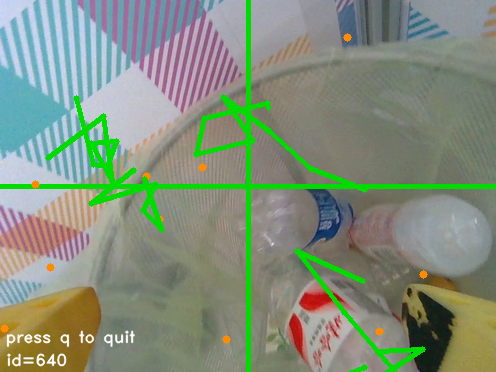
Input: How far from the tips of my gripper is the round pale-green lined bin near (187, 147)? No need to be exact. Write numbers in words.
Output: fourteen centimetres
